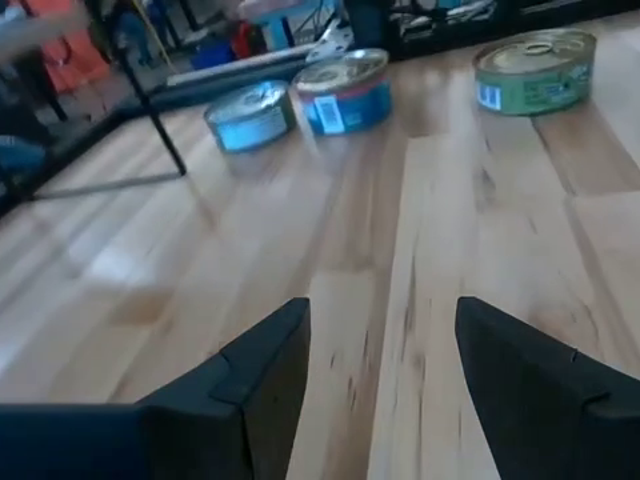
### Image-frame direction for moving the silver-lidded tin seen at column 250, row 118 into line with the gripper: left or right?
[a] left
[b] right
b

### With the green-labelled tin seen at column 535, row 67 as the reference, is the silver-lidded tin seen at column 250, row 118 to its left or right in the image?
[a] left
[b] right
a

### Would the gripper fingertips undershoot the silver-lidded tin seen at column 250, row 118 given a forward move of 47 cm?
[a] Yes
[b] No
b

